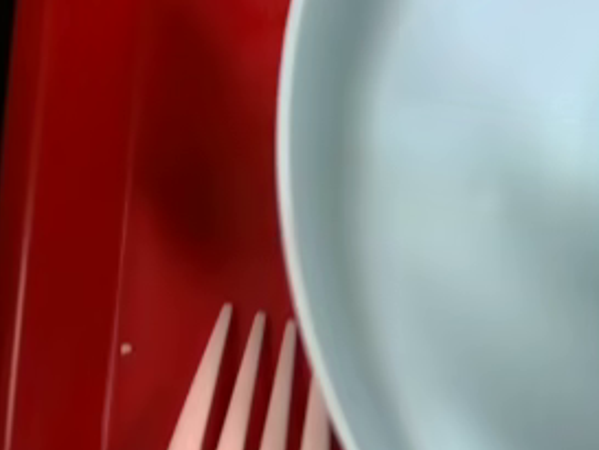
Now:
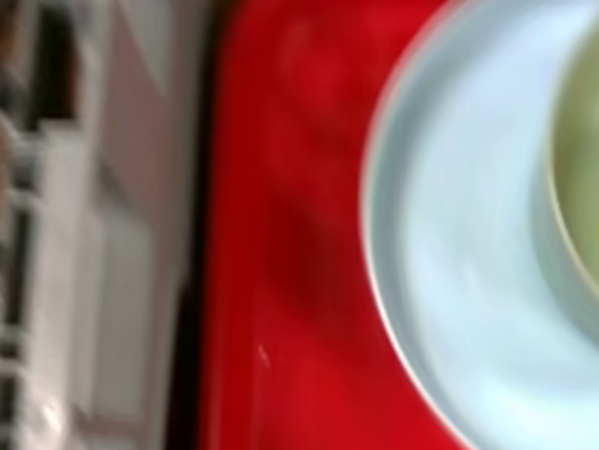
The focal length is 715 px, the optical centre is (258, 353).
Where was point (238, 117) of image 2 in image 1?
out of view
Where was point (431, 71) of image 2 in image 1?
out of view
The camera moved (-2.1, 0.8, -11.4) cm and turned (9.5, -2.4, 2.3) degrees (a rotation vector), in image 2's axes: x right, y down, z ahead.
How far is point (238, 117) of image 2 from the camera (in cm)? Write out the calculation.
In image 1: out of view, so can't triangulate
Estimated depth ≈ 23.5 cm
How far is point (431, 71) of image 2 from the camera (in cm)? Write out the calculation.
In image 1: out of view, so can't triangulate
Estimated depth ≈ 22.7 cm
